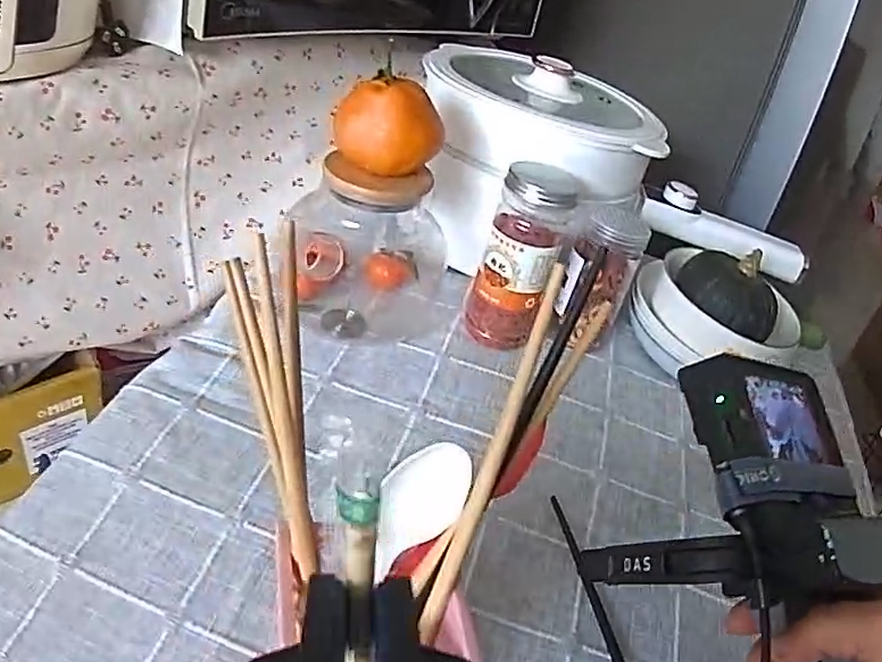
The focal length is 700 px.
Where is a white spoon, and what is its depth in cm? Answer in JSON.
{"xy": [423, 488], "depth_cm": 27.8}
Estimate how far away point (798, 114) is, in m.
0.67
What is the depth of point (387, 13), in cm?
62.7
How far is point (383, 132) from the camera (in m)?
0.45
